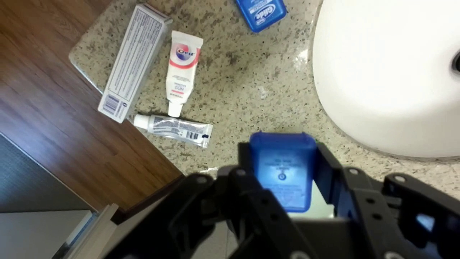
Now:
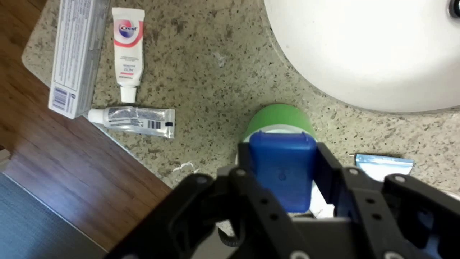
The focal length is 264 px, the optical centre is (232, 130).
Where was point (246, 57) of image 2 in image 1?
[286, 95]
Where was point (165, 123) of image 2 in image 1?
[202, 135]
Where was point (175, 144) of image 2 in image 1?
[206, 152]
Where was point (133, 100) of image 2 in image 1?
[178, 115]
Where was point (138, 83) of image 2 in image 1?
[185, 101]
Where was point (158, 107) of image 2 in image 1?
[198, 120]
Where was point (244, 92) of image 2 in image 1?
[277, 122]
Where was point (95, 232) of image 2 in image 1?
[72, 181]
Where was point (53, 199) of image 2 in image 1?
[30, 145]
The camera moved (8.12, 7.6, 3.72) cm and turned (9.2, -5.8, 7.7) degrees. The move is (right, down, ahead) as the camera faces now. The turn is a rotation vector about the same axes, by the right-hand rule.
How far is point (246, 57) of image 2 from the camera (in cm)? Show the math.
Match in image 1: (286, 95)
Lens distortion: small
Corrected for the turn = (286, 95) rotated by (-9.2, 5.8, -7.7) degrees = (311, 128)
Shift in y = 128 - 57 = 71 px
Pixels from centre = 128 - 130 = -2 px
Depth = (focal length * move down - pixels from centre * move ahead) / shift = (264 * 7.6 - (-2) * 3.72) / 71 = (2006.4 - (-7.44)) / 71 = 2013.84 / 71 = 28.4 cm
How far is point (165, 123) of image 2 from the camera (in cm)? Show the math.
Match in image 1: (202, 135)
Lens distortion: small
Corrected for the turn = (202, 135) rotated by (-9.2, 5.8, -7.7) degrees = (232, 180)
Shift in x = 232 - 165 = 67 px
Pixels from centre = 232 - 232 = 0 px
Depth = (focal length * move right - pixels from centre * move ahead) / shift = (264 * 8.12 - 0 * 3.72) / 67 = (2143.68 - 0) / 67 = 2143.68 / 67 = 32.0 cm
